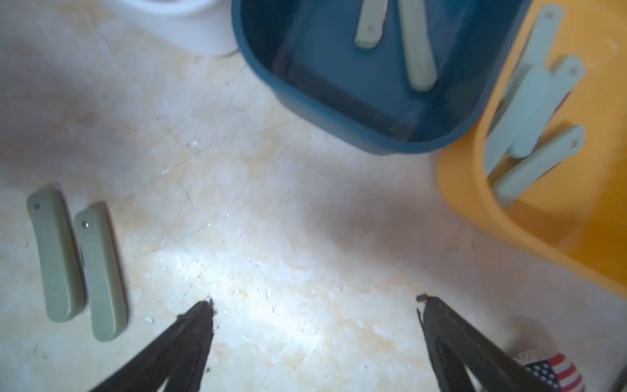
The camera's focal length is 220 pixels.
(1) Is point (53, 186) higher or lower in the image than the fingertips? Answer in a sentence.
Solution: Point (53, 186) is higher in the image.
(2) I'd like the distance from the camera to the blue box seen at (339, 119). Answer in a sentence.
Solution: It's roughly 5 in from the lens.
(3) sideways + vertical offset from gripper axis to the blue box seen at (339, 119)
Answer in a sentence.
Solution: Translate 1 in to the right and 3 in up.
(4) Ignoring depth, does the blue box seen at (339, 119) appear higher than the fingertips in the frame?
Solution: Yes.
